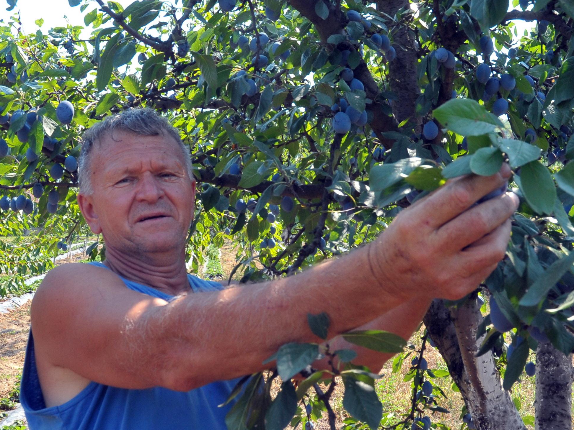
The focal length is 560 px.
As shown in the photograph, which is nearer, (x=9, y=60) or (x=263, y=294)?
(x=263, y=294)

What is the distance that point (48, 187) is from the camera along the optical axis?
6.75ft

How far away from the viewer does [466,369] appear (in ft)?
5.83

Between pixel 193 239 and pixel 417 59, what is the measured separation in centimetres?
296

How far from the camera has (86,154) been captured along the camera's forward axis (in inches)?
62.9

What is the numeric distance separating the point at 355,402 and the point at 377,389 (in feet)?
16.4

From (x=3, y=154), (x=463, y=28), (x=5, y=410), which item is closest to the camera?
(x=463, y=28)

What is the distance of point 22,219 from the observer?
5125 mm

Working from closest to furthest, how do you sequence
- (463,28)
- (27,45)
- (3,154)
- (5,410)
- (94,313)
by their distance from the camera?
(94,313), (463,28), (3,154), (27,45), (5,410)

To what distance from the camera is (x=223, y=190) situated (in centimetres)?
223

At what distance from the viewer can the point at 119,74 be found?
89.8 inches

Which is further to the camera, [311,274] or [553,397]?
[553,397]

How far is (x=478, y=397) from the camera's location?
179 cm

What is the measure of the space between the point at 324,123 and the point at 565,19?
815 millimetres

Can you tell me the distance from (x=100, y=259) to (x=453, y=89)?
1.91 m

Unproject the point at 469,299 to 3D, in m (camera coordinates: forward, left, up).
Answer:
(1.24, -0.41, -0.19)

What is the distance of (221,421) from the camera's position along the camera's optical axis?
1.25m

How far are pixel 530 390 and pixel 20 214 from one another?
190 inches

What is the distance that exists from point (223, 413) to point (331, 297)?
58cm

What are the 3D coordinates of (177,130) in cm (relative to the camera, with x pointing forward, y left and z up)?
(168, 33, 25)

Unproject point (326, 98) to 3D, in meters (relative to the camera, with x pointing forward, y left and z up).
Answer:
(1.43, -0.10, 0.29)

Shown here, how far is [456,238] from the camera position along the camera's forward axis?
71 centimetres

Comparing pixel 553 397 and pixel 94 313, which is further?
pixel 553 397
